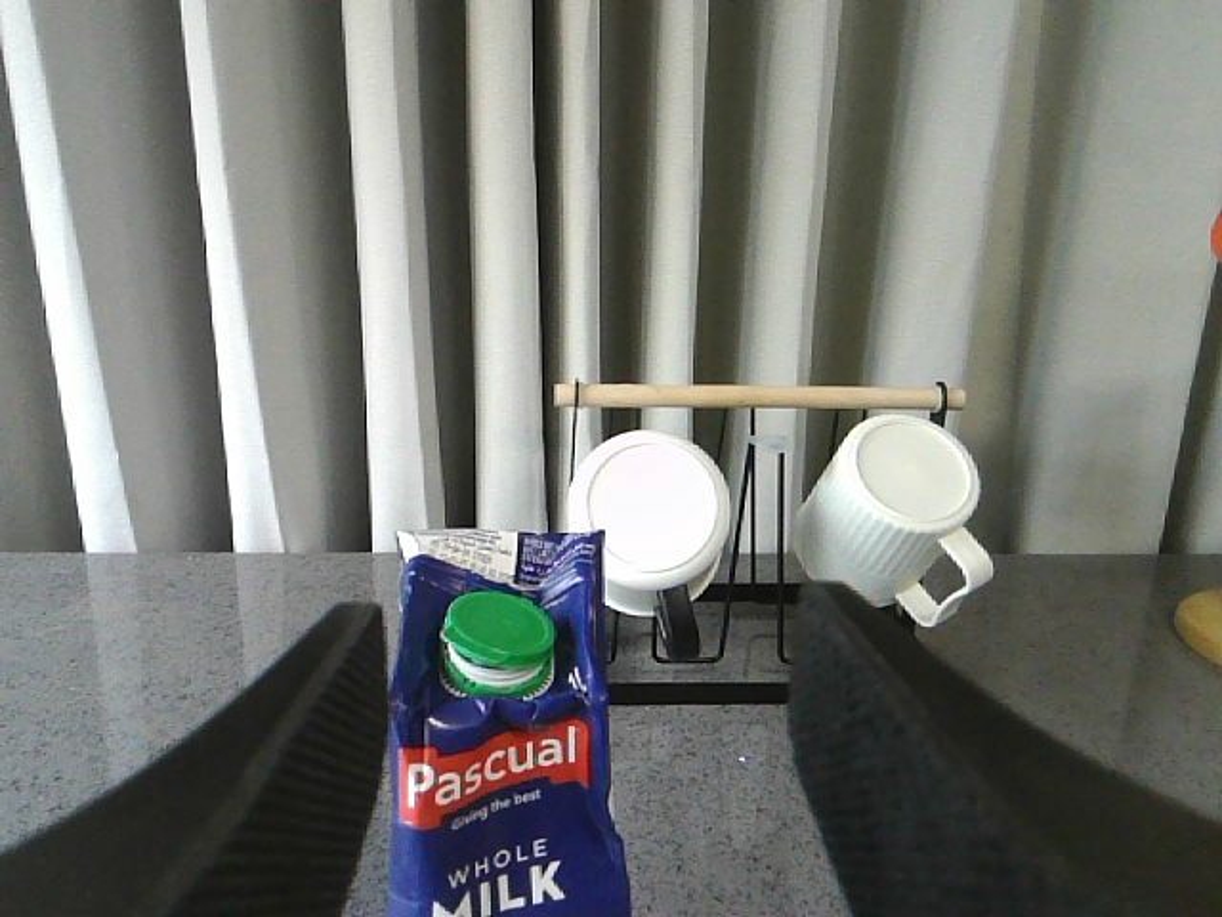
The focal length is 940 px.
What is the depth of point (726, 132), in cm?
66.7
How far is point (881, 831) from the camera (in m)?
0.093
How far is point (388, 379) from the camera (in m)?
0.681
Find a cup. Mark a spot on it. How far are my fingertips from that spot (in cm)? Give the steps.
Where the fingertips would meet: at (608, 688), depth ≈ 11.6 cm
Cup: at (892, 497), depth ≈ 49.4 cm
Ahead = object depth - fingertip depth = 49.4 - 11.6 = 37.8 cm
Right of the fingertips ≈ 14.8 cm
Down from the fingertips ≈ 0.7 cm
Distance = √(ahead² + right² + down²) = √(37.8² + 14.8² + 0.7²) = 40.6 cm
